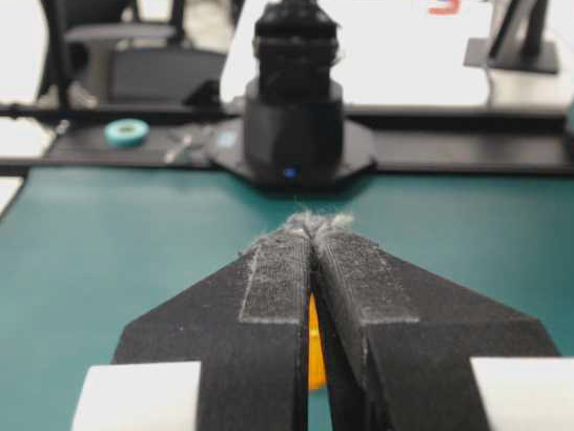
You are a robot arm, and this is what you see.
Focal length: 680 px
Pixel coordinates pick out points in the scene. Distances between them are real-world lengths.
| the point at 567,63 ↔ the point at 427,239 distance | 73.6cm |
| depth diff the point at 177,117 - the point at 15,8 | -257.2cm |
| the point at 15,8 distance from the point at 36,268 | 323.6cm |
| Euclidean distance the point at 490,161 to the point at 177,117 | 38.5cm |
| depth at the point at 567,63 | 122.6cm |
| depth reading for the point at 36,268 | 61.2cm |
